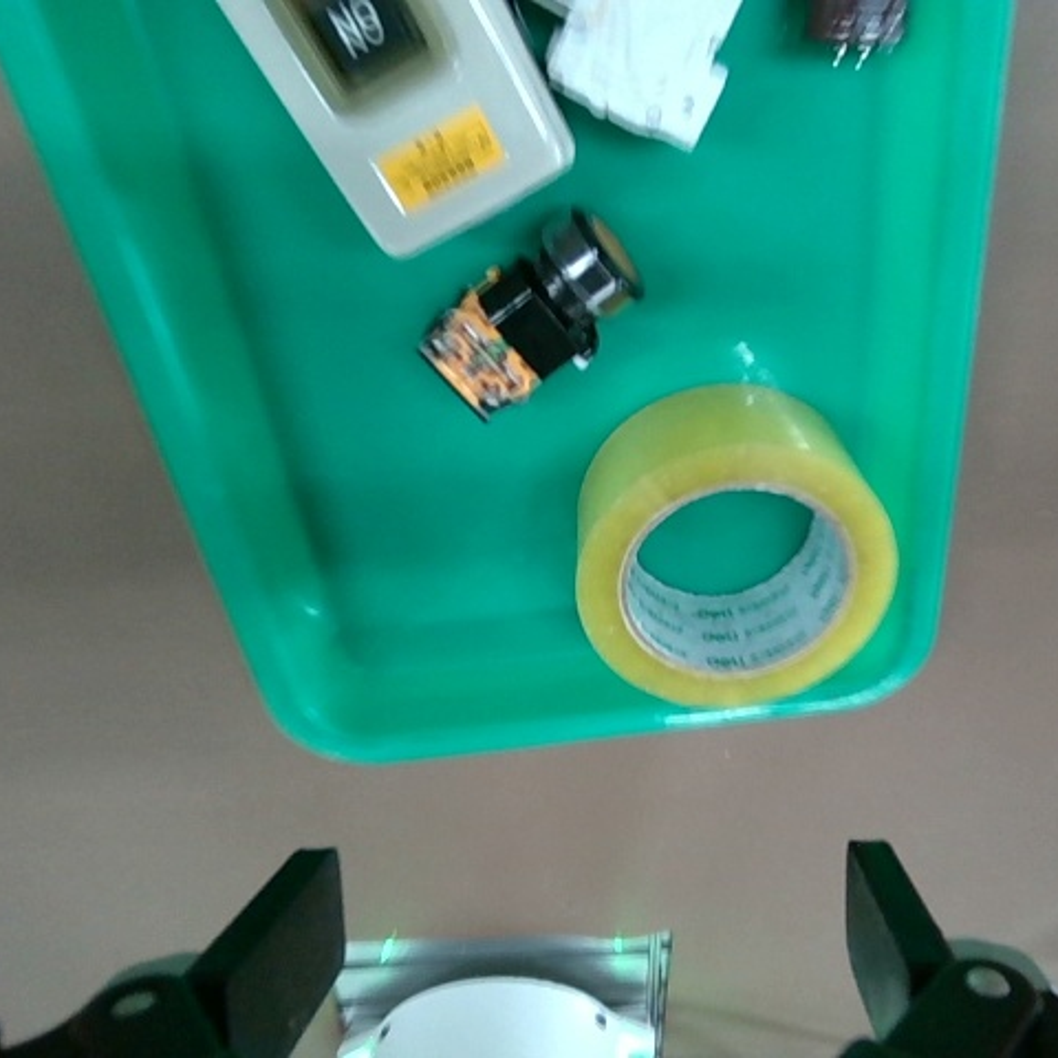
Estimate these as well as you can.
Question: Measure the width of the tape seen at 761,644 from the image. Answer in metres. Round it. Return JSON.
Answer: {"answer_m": 0.10}

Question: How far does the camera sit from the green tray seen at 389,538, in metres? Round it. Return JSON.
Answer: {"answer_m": 0.32}

